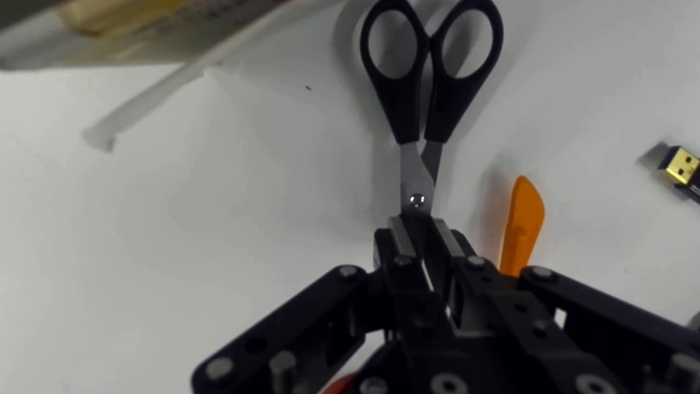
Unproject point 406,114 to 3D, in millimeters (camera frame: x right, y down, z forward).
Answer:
(22, -32, 151)

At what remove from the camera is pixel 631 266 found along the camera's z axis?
0.18 meters

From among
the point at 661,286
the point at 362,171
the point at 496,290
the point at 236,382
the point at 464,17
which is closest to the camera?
the point at 236,382

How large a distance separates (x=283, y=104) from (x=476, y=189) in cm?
9.2

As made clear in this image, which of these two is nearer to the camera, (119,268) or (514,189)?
(514,189)

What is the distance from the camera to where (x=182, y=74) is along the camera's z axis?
0.07m

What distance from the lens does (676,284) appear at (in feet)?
0.62

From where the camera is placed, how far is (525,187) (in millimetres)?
160

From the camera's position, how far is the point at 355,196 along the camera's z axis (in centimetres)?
17.1

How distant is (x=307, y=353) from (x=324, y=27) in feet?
0.38

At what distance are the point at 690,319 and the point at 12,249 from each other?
33.4cm

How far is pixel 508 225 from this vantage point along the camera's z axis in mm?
169

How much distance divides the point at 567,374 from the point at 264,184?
0.13 meters

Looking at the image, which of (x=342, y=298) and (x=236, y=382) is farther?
(x=342, y=298)

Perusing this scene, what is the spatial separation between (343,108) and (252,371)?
0.11 metres

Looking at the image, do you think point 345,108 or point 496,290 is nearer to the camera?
point 496,290

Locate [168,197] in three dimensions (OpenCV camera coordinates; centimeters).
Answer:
(-8.2, 0.0, 17.1)

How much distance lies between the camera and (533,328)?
8.9 centimetres

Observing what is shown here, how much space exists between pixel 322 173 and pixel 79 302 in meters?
0.14

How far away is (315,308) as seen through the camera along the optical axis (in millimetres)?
103

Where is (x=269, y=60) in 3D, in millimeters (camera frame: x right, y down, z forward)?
(-32, -54, 151)

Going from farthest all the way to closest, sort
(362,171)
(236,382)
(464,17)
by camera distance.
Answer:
(362,171), (464,17), (236,382)

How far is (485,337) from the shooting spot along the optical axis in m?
0.09
